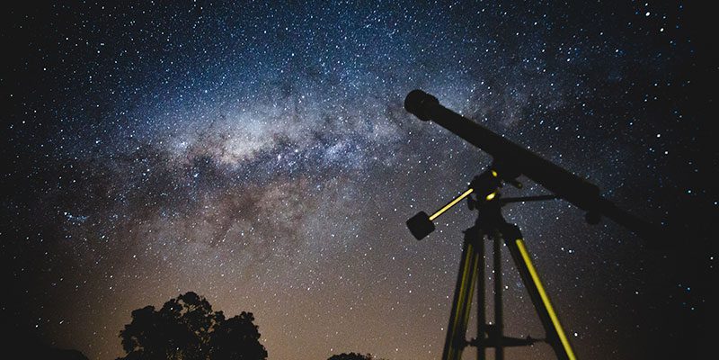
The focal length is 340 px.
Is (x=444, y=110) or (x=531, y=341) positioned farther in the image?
(x=444, y=110)

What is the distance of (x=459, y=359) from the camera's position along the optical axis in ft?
5.76

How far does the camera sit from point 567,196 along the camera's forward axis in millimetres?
1931

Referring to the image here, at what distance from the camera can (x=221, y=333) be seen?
15086mm

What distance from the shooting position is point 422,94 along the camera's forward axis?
9.09 feet

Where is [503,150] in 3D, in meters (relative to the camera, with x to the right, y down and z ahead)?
(0.89, -0.18, 2.12)

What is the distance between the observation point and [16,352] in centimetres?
3631

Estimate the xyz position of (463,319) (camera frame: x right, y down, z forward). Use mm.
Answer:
(565, 761, 1864)

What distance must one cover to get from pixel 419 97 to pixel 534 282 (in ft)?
5.36

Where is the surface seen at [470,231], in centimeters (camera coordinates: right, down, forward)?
(65, 30, 202)

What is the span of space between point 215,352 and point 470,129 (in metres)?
16.1

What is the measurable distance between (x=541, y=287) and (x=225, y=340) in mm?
16334

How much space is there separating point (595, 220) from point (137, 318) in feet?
57.3

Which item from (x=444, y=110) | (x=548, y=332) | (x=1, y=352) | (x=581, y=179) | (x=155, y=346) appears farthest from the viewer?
(x=1, y=352)

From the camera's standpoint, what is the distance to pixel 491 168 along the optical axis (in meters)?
2.19

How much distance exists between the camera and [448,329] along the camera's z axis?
1.79m

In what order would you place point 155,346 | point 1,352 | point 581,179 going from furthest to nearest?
point 1,352 → point 155,346 → point 581,179

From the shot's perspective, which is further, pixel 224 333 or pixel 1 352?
pixel 1 352

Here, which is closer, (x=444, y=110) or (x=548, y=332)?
(x=548, y=332)

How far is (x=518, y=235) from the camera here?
6.20ft

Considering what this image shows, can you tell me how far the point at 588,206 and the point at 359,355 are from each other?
72.2 feet

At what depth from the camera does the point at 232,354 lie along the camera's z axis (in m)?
14.9

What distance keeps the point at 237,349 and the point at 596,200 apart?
1643 cm
